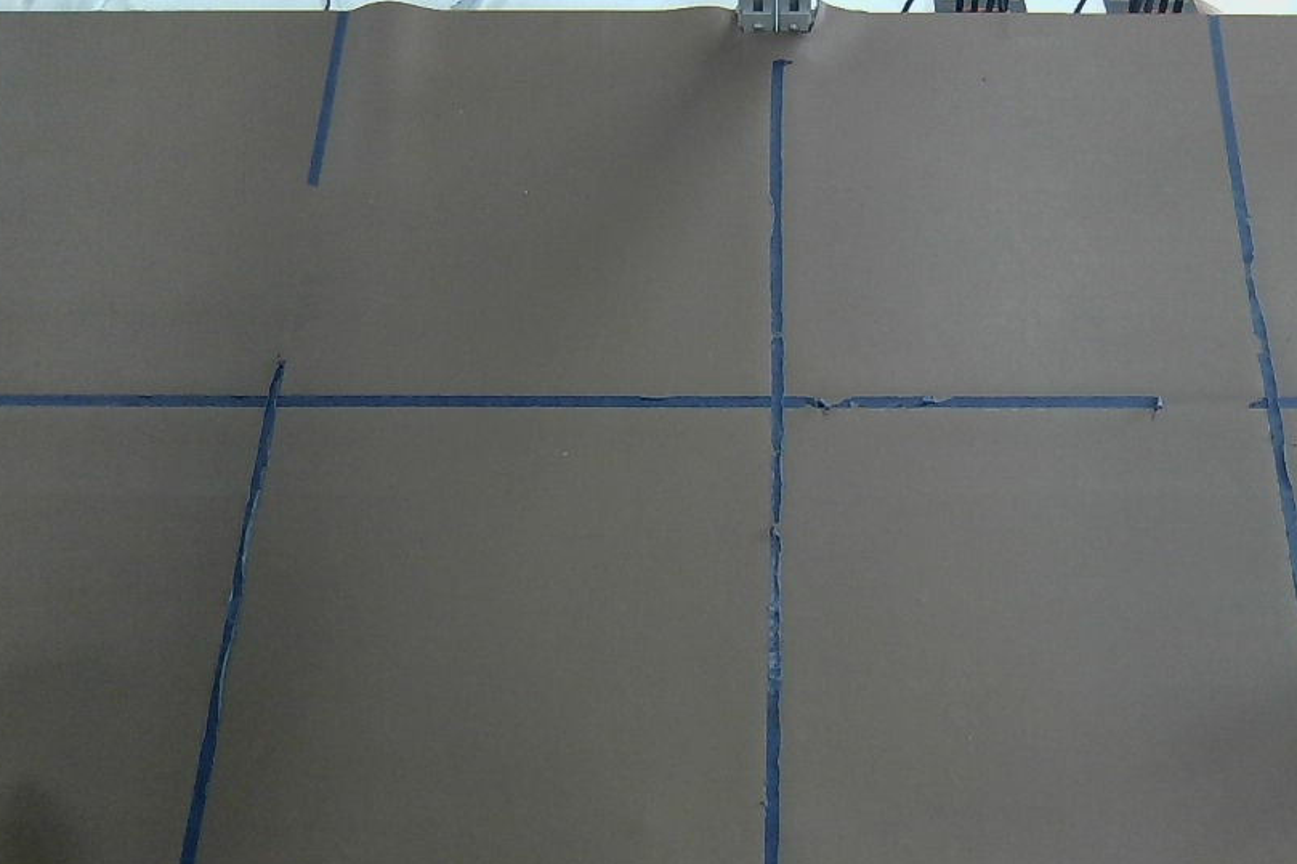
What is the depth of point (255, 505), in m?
0.860
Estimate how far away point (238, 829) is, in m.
0.777
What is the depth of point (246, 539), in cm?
85.3
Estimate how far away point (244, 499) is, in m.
0.861
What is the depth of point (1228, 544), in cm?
85.8
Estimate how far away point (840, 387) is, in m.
0.902
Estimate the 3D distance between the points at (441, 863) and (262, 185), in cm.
60.7
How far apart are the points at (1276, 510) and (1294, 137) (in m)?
0.362
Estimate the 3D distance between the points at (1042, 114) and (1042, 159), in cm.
4.7
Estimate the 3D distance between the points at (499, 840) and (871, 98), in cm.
70.3
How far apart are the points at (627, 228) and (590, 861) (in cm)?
51.9
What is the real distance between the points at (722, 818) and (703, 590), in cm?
16.9
